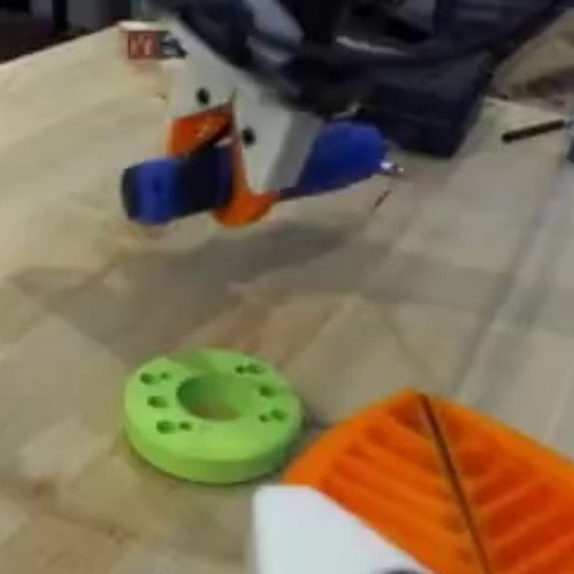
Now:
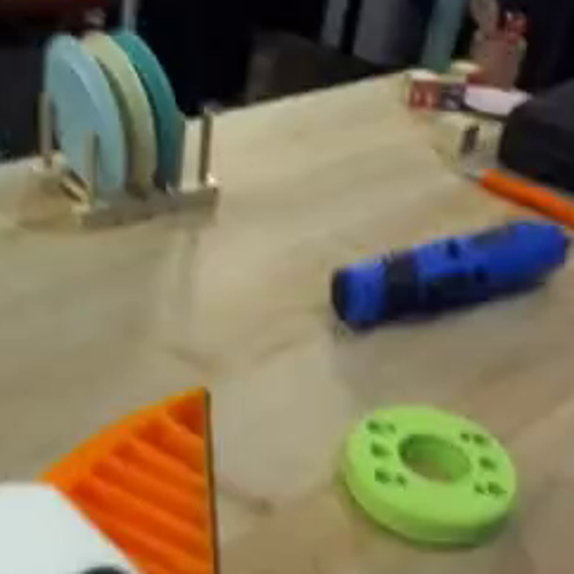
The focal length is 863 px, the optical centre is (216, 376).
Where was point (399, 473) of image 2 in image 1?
[182, 420]
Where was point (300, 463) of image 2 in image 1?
[77, 433]
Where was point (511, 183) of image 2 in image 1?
hidden
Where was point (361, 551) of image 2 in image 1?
[158, 508]
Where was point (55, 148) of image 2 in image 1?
out of view
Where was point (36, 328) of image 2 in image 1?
out of view
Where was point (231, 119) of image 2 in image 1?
out of view
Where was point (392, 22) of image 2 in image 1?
out of view
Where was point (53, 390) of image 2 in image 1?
out of view
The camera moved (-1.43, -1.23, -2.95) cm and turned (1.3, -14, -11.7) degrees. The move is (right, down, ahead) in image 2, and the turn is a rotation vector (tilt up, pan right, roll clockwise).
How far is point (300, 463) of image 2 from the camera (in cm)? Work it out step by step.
Same point in image 1: (77, 433)
Lens distortion: small
Without the rotation = (77, 433) rotated by (-1.3, 14, 11.7) degrees = (277, 444)
Shift in x = 277 - 300 = -23 px
Pixels from centre = 277 - 216 = 61 px
Depth = (focal length * move right - pixels from centre * move ahead) / shift = (863 * (-1.43) - 61 * (-2.95)) / (-23) = (-1234.09 - (-179.95)) / (-23) = -1054.14 / (-23) = 45.8 cm
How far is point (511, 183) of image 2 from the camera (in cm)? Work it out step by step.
Same point in image 1: hidden, so can't triangulate
Depth ≈ 77.6 cm
